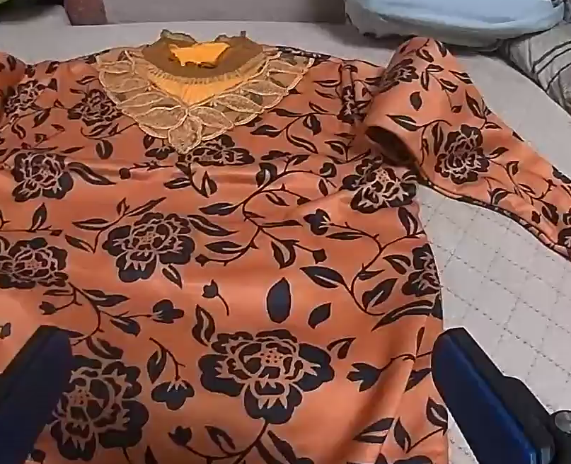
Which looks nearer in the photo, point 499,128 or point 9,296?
point 9,296

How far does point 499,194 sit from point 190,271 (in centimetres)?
31.2

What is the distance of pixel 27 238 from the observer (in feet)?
1.088

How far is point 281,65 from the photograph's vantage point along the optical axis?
541 mm

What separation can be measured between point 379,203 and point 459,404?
0.308 metres

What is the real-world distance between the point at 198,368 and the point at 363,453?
0.392 ft

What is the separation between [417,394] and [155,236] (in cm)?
23.7

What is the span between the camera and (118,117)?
459 millimetres

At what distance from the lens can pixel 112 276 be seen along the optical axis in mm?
319

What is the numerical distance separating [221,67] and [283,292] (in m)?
0.334

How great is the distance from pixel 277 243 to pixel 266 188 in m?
0.068

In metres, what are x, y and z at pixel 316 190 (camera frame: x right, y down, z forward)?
(0.029, -0.038, 0.407)

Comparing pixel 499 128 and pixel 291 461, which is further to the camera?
pixel 499 128

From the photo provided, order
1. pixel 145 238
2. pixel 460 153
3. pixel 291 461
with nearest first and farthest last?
pixel 291 461 < pixel 145 238 < pixel 460 153

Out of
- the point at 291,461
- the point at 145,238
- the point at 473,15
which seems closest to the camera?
the point at 291,461

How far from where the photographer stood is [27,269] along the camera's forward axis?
0.306 metres

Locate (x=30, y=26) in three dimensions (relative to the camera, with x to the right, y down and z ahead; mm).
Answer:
(-460, -368, 627)

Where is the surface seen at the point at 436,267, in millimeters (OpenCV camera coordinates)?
(125, 31, 346)

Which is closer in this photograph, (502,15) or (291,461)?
(291,461)

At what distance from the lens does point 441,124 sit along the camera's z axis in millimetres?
419

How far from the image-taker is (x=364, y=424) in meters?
0.254

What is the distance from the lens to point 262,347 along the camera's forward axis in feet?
0.959

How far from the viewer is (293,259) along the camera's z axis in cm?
34.6
